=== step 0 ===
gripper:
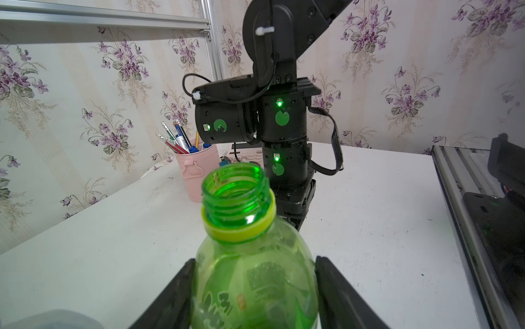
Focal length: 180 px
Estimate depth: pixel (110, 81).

Around 49.6 cm

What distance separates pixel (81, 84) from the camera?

Around 44.6 cm

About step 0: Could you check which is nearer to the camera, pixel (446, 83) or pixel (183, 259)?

Pixel (183, 259)

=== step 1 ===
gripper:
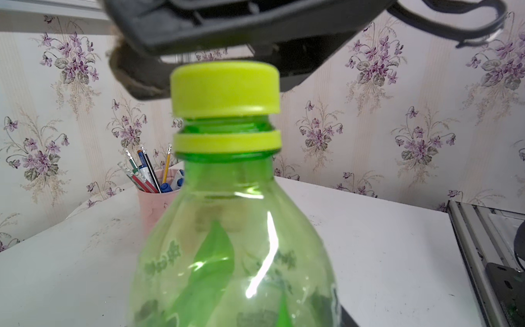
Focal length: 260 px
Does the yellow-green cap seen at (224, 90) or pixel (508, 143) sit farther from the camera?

Pixel (508, 143)

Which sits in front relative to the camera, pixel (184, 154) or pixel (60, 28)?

Pixel (184, 154)

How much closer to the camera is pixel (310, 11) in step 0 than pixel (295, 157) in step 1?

63.4 cm

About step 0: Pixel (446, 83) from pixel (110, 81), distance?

Around 86.9 cm

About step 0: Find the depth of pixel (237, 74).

Around 75.6 cm

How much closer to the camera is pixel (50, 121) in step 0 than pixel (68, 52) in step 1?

10.3 cm

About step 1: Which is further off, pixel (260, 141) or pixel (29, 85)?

Pixel (29, 85)

